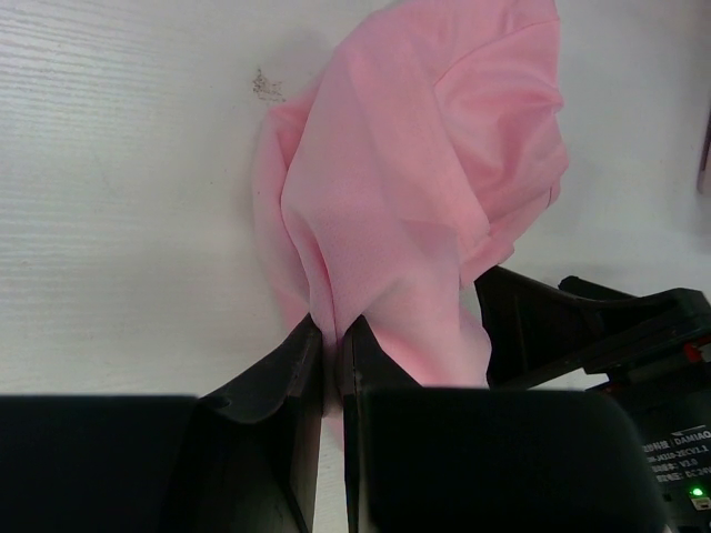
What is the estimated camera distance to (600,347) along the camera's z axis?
183 mm

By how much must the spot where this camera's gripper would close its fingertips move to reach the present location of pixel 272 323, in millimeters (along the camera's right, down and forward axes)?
(-39, 12, 99)

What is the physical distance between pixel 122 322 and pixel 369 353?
0.518ft

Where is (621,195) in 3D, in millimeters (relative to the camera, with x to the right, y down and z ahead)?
(242, -70, 386)

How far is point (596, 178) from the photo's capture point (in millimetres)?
364

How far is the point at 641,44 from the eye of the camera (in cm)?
36.0

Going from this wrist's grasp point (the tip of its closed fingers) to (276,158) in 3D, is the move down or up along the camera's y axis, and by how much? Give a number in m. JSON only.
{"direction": "up", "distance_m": 0.075}

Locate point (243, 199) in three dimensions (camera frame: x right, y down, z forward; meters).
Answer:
(-0.056, -0.039, 0.227)

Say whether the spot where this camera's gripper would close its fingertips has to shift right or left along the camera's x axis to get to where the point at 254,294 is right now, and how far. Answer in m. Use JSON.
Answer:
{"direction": "left", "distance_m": 0.048}

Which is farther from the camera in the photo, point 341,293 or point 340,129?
point 340,129

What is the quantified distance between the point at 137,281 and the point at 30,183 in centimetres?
6.0

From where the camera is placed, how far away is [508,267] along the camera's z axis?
0.33 meters

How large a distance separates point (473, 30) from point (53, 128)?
227 mm

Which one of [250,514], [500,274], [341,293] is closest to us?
[250,514]

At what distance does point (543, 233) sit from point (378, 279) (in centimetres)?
24.6

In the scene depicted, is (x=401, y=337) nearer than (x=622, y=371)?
Yes

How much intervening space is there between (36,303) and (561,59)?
1.204 ft

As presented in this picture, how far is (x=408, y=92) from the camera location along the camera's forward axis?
0.22 metres

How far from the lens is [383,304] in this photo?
151mm

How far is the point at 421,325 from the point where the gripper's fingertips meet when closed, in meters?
0.04

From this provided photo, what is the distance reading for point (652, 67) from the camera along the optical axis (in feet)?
1.22

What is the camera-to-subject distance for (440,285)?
173 mm

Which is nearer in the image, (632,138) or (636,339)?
(636,339)

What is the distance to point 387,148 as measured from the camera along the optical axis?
210 mm

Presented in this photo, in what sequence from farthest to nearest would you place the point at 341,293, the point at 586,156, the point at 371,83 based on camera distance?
the point at 586,156, the point at 371,83, the point at 341,293

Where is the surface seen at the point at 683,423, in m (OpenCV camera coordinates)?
(0.141, 0.063, 0.181)
